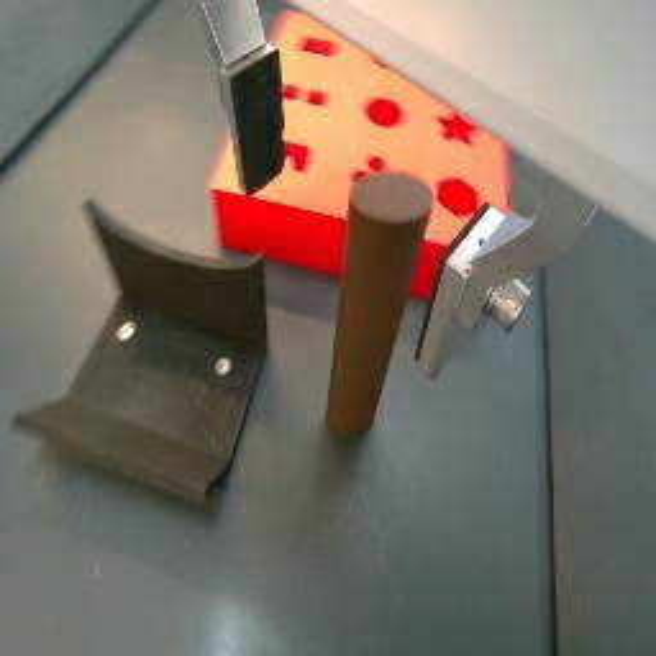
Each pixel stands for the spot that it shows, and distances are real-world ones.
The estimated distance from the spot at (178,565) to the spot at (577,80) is 25.1cm.
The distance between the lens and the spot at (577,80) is 6.2cm.
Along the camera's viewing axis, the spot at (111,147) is 39.2cm out.
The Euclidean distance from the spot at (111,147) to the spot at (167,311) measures 18.0cm.
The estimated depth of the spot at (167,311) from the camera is 30.1cm.
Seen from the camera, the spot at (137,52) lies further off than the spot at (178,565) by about 23.6cm.
